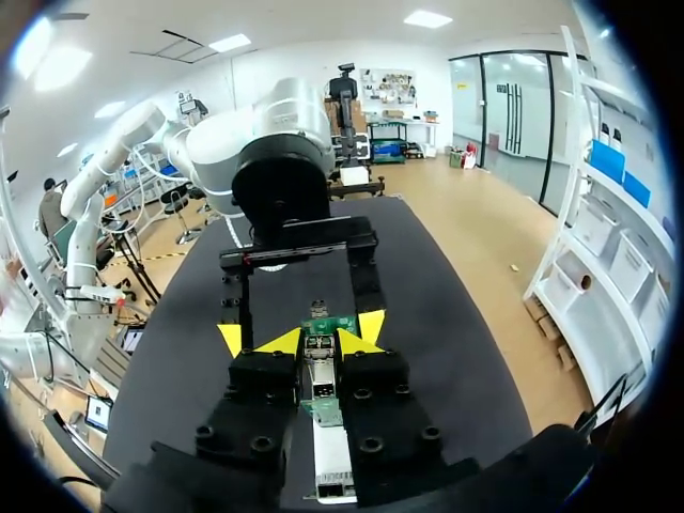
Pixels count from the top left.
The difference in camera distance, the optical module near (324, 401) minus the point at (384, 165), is -10.8 feet.
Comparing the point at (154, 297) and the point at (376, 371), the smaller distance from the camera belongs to the point at (376, 371).
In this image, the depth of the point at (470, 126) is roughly 10.0 feet.
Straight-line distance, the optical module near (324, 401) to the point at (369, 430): 0.3 feet.
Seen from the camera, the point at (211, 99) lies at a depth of 9.4 feet.
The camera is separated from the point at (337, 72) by 9.2 feet.
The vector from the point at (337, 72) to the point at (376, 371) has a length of 13.1 feet.
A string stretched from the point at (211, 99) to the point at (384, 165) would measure 10.6 feet.
